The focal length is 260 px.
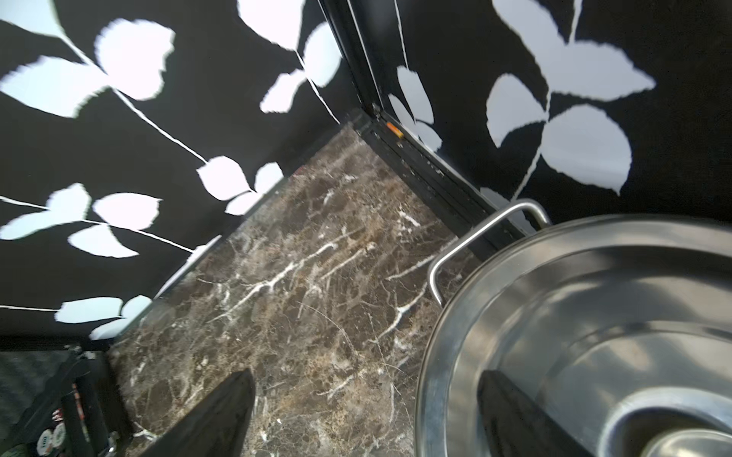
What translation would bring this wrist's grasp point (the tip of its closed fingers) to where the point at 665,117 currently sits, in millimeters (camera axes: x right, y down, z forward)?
(184, -118, 61)

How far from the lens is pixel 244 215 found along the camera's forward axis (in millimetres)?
534

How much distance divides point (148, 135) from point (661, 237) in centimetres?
53.8

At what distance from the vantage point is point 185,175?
1.389 feet

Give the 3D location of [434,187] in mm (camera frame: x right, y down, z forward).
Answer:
(117, -72, 417)

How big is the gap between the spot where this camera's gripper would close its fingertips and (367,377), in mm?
286

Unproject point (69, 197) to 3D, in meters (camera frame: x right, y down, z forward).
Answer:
(-0.405, -0.049, 0.354)

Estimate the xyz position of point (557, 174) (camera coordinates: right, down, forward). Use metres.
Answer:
(0.197, -0.057, 0.259)

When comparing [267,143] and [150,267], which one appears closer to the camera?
[267,143]

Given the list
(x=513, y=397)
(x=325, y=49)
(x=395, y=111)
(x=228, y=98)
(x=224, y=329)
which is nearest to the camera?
(x=513, y=397)

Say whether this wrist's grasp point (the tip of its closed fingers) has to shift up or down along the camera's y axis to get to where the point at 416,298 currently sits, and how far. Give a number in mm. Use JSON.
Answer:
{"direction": "down", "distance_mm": 32}

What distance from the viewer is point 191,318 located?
1.579 feet

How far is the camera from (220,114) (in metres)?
0.39

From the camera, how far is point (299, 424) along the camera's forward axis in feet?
1.19

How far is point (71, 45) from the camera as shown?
0.882 ft

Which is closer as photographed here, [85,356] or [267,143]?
[267,143]

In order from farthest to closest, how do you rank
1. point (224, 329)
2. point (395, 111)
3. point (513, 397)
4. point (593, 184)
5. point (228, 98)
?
point (395, 111) → point (224, 329) → point (228, 98) → point (593, 184) → point (513, 397)

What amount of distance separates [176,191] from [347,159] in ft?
0.97

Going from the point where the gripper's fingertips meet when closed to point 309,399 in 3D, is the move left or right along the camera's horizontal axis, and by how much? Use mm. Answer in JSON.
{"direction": "left", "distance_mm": 76}

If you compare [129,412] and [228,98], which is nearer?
[228,98]

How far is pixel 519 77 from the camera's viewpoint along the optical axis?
8.64 inches

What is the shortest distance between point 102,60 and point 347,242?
356 millimetres

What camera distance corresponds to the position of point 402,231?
1.289ft

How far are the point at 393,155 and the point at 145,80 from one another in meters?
0.36

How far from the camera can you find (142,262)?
1.593 feet

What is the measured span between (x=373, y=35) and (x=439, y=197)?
0.795 ft

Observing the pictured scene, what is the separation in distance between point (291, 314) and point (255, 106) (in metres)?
0.32
